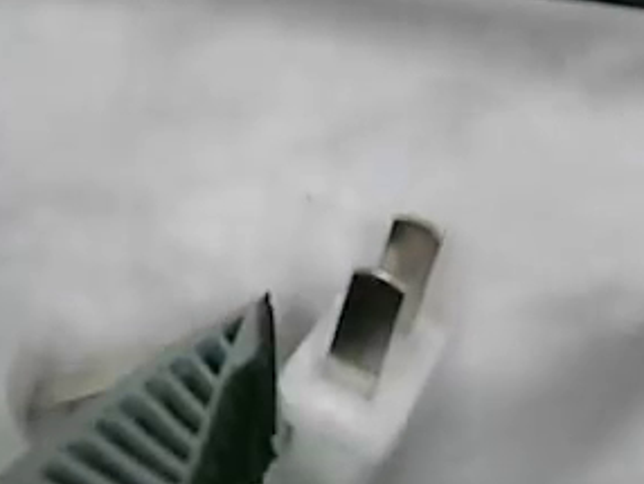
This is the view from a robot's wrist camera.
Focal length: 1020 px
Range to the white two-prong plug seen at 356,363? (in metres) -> 0.121
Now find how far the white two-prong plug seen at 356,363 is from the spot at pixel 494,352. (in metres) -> 0.022
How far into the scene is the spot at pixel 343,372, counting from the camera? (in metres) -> 0.122
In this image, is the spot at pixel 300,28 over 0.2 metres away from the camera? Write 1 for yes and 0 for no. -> 0
